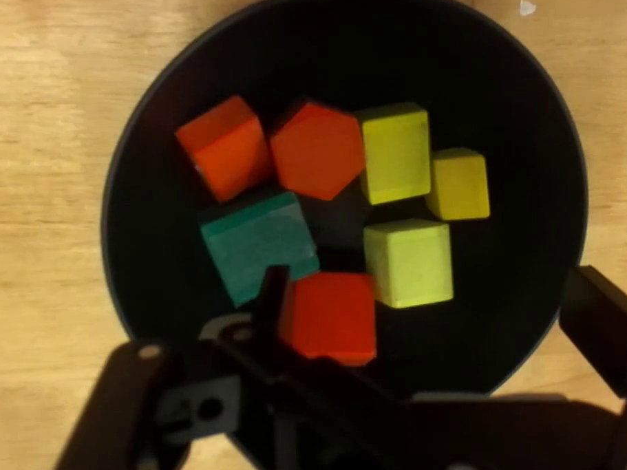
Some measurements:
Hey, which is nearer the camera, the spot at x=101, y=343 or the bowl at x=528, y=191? the bowl at x=528, y=191
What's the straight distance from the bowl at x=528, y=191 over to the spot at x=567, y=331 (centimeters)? 6.3 centimeters
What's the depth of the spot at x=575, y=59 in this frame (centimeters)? 22.7 centimeters
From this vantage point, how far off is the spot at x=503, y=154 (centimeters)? 19.9 centimeters
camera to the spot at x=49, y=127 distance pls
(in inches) 8.6 inches
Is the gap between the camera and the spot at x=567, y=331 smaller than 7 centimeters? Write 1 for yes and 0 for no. 0
